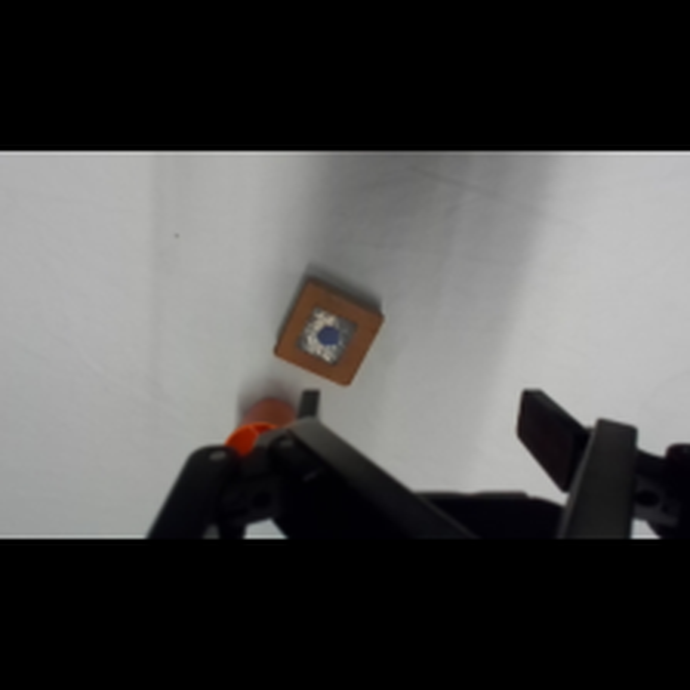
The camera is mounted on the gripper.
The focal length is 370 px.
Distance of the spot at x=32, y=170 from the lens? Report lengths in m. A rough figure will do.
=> The depth is 0.37 m.
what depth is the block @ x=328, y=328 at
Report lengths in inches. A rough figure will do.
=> The block @ x=328, y=328 sits about 16 in away.
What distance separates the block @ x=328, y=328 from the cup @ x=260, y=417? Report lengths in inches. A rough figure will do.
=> About 5 in apart.
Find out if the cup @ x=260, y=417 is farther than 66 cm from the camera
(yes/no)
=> no
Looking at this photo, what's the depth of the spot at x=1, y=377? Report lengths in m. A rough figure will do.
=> Around 0.43 m.
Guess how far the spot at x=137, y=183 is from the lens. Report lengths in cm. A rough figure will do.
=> 38 cm.
